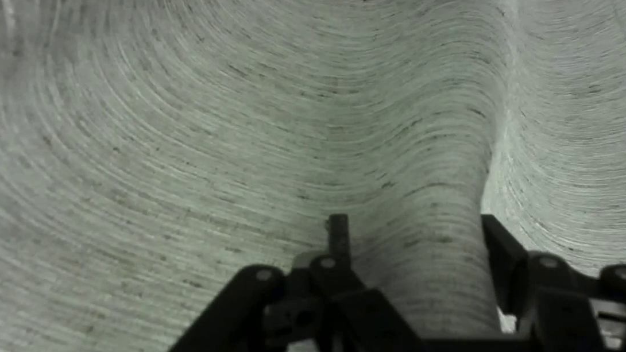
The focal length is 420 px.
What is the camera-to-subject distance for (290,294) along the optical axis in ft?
0.385

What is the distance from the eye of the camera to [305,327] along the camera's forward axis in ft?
0.388

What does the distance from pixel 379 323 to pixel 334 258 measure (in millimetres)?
38

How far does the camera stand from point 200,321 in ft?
0.324

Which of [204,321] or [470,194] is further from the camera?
[470,194]

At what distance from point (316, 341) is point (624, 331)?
0.084 meters

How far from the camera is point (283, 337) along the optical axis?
4.60 inches

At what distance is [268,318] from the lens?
111 mm

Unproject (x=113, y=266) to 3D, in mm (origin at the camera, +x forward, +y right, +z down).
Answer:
(173, -81, 37)

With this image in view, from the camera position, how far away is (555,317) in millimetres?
90

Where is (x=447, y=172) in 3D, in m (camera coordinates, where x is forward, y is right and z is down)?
(0.166, 0.053, -0.001)

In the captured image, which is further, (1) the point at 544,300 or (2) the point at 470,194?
(2) the point at 470,194

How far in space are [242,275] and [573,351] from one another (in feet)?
0.260

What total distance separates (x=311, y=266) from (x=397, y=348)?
0.046 meters

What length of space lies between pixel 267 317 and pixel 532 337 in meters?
0.064

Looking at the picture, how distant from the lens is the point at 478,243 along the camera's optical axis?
149mm

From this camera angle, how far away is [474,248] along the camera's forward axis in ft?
0.480

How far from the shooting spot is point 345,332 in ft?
0.308

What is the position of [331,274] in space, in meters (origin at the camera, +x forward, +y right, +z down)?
(0.118, 0.005, 0.028)
